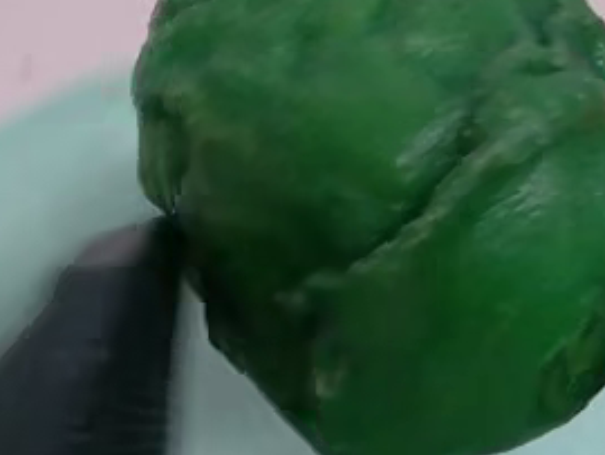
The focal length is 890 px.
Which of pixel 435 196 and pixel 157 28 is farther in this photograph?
pixel 157 28

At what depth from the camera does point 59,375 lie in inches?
2.84

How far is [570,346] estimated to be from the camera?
8.1 centimetres

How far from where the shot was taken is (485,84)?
7.9 cm

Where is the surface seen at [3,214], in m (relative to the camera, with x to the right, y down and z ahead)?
(-0.068, -0.003, 0.202)

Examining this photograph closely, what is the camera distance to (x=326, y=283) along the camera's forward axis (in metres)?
0.078

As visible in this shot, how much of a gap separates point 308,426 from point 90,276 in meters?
0.026

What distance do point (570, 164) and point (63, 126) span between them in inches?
6.47

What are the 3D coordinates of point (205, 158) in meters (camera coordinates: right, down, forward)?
(-0.009, -0.007, 0.085)

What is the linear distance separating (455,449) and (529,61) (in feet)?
0.121

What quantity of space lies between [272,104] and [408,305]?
0.072 feet

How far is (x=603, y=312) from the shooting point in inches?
3.25

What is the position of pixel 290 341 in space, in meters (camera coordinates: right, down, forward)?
(-0.001, 0.011, 0.083)

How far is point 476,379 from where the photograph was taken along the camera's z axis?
7.8 cm

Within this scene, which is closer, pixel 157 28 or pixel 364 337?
pixel 364 337

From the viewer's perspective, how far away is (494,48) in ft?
0.268

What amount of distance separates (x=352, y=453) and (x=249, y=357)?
0.046 ft

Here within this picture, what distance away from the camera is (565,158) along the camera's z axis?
0.077 meters

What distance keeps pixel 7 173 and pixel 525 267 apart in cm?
16.1

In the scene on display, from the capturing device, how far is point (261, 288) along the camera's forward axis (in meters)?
0.085
